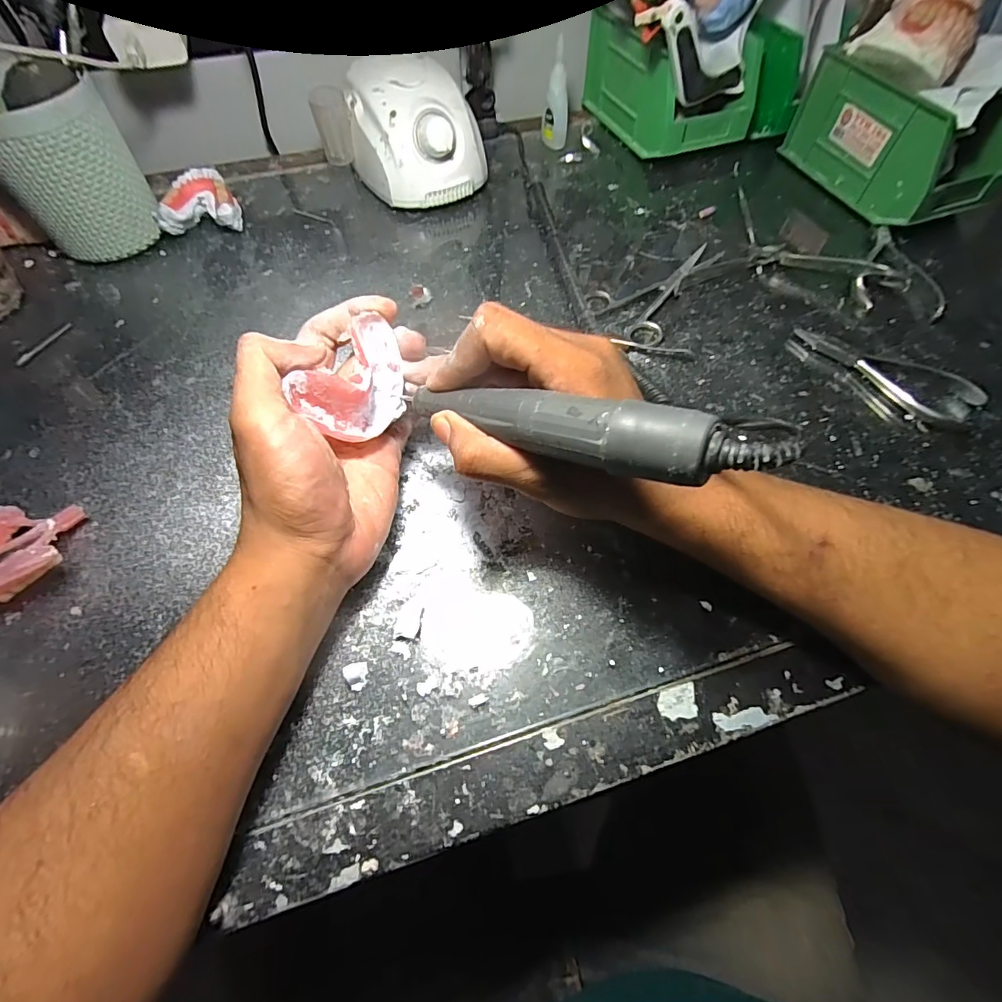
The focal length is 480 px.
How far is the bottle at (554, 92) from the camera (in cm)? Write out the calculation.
Edges: (559, 35), (559, 150)
True size across the view ≈ 11.5 cm
Size in pixels = 150 − 35 = 115 px
Distance from the camera = focal length × true size / size in pixels = 480 × 11.5 / 115 = 48.0 cm
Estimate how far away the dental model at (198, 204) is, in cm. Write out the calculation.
Edges: (156, 213), (242, 213)
True size across the view ≈ 7.7 cm
Size in pixels = 242 − 156 = 86 px
Distance from the camera = focal length × true size / size in pixels = 480 × 7.7 / 86 = 43.0 cm
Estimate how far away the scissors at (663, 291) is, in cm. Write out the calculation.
Edges: (597, 311), (719, 256)
True size across the view ≈ 10.9 cm
Size in pixels = √((719 − 597)² + (311 − 256)²) = 134 px
Distance from the camera = focal length × true size / size in pixels = 480 × 10.9 / 134 = 39.0 cm
